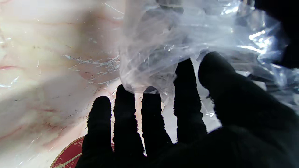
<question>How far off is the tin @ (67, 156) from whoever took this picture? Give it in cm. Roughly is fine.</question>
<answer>Roughly 19 cm</answer>
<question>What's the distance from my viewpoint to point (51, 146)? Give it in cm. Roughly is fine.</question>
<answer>Roughly 18 cm</answer>
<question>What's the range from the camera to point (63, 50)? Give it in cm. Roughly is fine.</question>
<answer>Roughly 18 cm</answer>
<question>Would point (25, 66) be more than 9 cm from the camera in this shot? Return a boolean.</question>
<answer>True</answer>
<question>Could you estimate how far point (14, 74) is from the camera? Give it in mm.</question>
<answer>Roughly 135 mm</answer>
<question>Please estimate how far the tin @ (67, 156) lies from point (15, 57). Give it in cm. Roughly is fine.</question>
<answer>Roughly 15 cm</answer>
